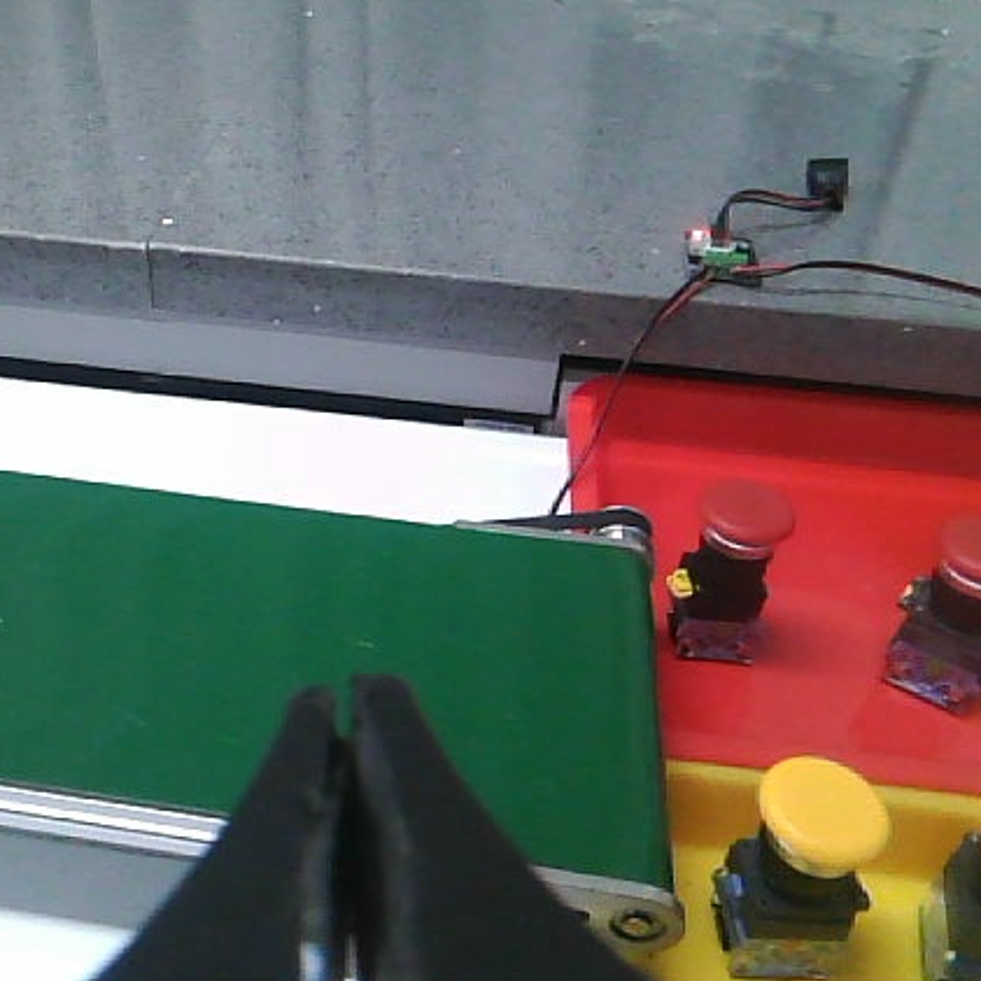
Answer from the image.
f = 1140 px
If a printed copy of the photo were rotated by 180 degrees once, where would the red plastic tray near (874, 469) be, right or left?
left
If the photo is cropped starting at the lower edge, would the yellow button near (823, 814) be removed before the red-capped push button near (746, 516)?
yes
